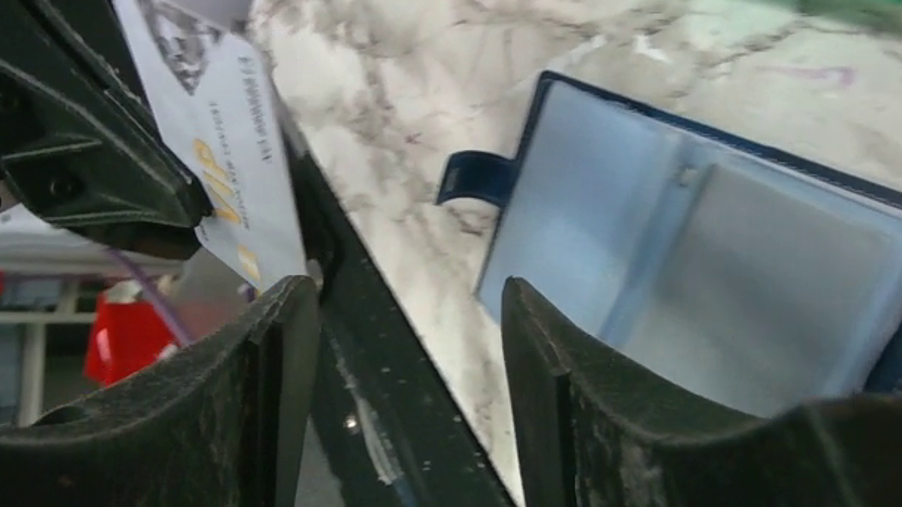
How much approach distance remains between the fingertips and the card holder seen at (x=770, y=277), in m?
0.013

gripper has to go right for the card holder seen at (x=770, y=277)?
yes

